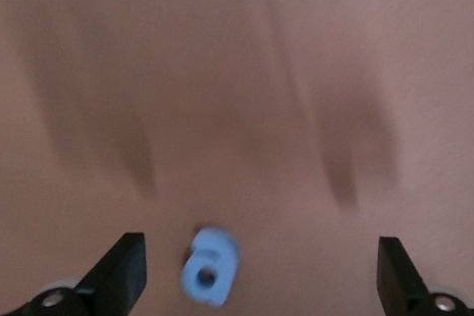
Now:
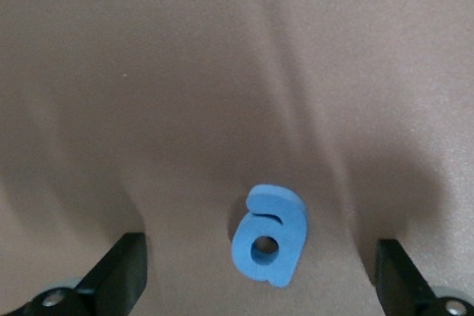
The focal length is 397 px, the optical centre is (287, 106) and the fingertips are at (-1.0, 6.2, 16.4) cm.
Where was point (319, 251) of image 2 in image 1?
[247, 278]
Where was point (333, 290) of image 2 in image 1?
[259, 308]
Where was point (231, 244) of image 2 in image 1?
[184, 272]
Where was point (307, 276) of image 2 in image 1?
[238, 298]
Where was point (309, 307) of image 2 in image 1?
out of view
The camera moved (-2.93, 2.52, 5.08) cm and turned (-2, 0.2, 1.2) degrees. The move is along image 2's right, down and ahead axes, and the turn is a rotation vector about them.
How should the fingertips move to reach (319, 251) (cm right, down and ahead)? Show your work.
In image 1: (247, 278)
Lens distortion: small
With the camera's turn undone = (247, 278) rotated by (2, -0.2, -1.2) degrees = (250, 263)
Shift in x = 250 − 319 = -69 px
Pixels from centre = 250 − 287 = -37 px
Depth = (focal length × move right − pixels from centre × move ahead) ÷ shift = (397 × (-2.93) − (-37) × 5.08) ÷ (-69) = (-1163.21 − (-187.96)) ÷ (-69) = -975.25 ÷ (-69) = 14.1 cm
Right of the camera = (x − centre x) × depth ÷ focal length = (319 − 287) × 14.1 ÷ 397 = 1.1 cm
Down from the camera = (y − centre y) × depth ÷ focal length = (251 − 106) × 14.1 ÷ 397 = 5.1 cm
From the fingertips = (right, down, depth) − fingertips = (1.1, 5.1, 14.1) − (-1.0, 6.2, 16.4) = (2.1, -1.1, -2.3) cm
Between the fingers? maybe
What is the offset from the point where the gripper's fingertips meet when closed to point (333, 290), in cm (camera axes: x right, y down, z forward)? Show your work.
In image 1: (259, 308)
Lens distortion: small
With the camera's turn undone = (259, 308) rotated by (2, -0.2, -1.2) degrees = (262, 291)
Shift in x = 262 − 333 = -71 px
Pixels from centre = 262 − 287 = -25 px
Depth = (focal length × move right − pixels from centre × move ahead) ÷ shift = (397 × (-2.93) − (-25) × 5.08) ÷ (-71) = (-1163.21 − (-127)) ÷ (-71) = -1036.21 ÷ (-71) = 14.6 cm
Right of the camera = (x − centre x) × depth ÷ focal length = (333 − 287) × 14.6 ÷ 397 = 1.7 cm
Down from the camera = (y − centre y) × depth ÷ focal length = (290 − 106) × 14.6 ÷ 397 = 6.8 cm
From the fingertips = (right, down, depth) − fingertips = (1.7, 6.8, 14.6) − (-1.0, 6.2, 16.4) = (2.7, 0.6, -1.8) cm
Between the fingers? maybe
